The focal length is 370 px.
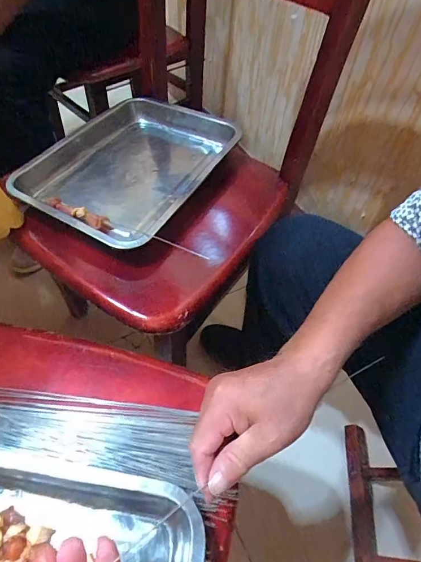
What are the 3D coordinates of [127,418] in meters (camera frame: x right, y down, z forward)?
(-0.086, 0.143, 0.381)

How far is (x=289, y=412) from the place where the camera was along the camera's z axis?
11.01 inches

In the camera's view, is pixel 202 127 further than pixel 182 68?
No

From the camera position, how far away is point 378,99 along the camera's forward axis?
74.8cm

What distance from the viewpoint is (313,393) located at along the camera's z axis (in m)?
0.291

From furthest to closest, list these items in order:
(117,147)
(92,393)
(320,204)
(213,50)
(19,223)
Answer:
(213,50) > (320,204) > (117,147) > (19,223) > (92,393)

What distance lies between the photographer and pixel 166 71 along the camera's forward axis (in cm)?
104.4

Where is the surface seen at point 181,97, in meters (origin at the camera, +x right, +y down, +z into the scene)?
(-0.099, -0.621, 1.221)

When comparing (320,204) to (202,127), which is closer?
(202,127)

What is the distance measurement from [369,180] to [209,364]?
0.559m

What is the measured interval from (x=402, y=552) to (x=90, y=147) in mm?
909

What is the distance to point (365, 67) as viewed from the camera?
734 mm

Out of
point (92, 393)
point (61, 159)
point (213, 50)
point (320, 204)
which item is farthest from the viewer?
point (213, 50)

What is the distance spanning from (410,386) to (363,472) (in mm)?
417

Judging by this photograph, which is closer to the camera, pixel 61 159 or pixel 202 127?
pixel 61 159

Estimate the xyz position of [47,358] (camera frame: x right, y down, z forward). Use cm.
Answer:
(-19.1, 9.0, 42.0)

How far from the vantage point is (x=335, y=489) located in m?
0.738

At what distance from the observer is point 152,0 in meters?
0.718

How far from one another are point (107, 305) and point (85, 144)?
348mm

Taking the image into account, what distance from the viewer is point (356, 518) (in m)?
0.706

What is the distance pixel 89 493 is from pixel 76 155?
0.533 m

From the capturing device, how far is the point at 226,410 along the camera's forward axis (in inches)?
11.01

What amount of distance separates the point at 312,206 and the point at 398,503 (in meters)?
0.721
